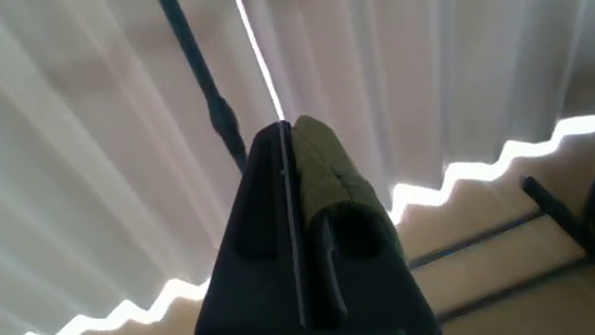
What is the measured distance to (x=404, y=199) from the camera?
4.299 feet

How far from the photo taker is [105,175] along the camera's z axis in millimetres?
924

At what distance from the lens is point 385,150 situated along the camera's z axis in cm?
114.5

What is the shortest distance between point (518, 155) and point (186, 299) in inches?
44.70

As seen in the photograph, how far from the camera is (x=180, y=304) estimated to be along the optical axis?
4.164 ft

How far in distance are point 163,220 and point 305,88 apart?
522 millimetres

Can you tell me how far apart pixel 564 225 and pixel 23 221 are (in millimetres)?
1399

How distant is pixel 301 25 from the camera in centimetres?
82.9

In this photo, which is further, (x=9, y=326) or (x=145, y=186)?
(x=9, y=326)

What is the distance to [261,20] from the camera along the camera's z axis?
781mm

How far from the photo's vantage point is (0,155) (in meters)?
0.798

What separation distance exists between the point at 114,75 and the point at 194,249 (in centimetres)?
60.5

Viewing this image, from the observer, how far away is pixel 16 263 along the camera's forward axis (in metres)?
1.026

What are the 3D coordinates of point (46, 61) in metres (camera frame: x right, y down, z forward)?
(-0.466, -0.196, 0.705)

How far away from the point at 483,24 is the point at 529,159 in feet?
1.811

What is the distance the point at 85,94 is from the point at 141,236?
0.471 meters

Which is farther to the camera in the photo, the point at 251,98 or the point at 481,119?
the point at 481,119

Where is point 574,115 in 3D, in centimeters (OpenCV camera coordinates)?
(82.2, -15.6, 127.7)

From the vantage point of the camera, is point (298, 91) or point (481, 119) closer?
point (298, 91)

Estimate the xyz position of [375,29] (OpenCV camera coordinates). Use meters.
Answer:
(0.166, -0.300, 0.888)

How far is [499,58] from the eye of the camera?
1.045 metres
